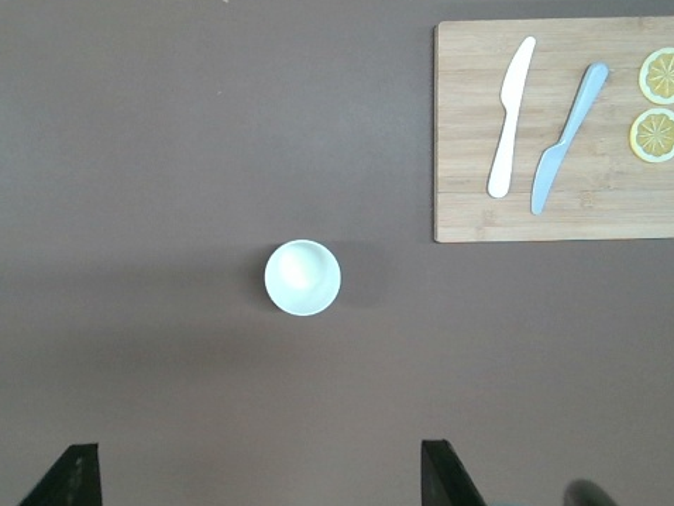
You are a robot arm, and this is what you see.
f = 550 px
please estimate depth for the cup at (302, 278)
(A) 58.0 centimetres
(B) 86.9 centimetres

A

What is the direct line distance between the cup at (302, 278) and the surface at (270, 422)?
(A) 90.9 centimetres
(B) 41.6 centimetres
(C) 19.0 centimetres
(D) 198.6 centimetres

C

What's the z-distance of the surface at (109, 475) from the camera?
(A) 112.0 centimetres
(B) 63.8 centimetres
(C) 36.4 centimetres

B

